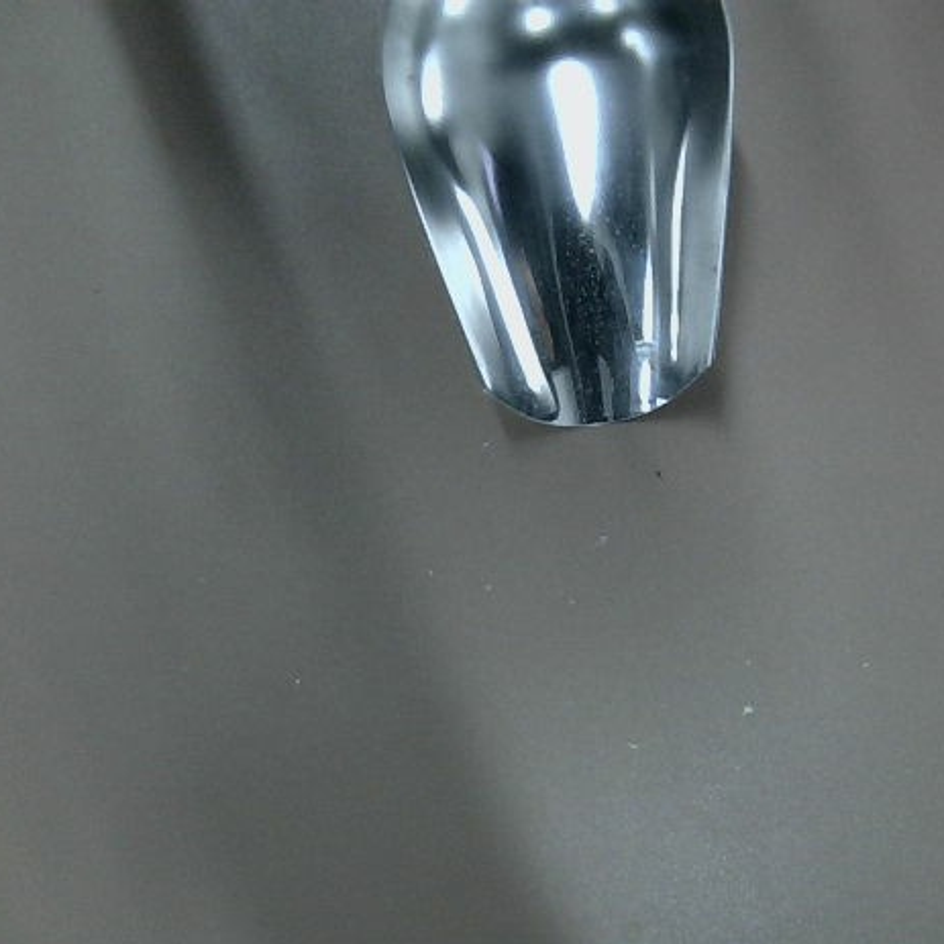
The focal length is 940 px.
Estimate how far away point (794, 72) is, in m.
0.298
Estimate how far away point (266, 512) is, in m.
0.299
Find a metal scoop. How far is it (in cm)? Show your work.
Location: (563, 206)
Edge pixels: (418, 214), (726, 214)
Apparent size = 726 - 418 = 308 px
Real size ≈ 8.8 cm
Distance from the camera = focal length * real size / apparent size = 940 * 8.8 / 308 = 26.9 cm
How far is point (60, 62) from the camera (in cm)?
29.8
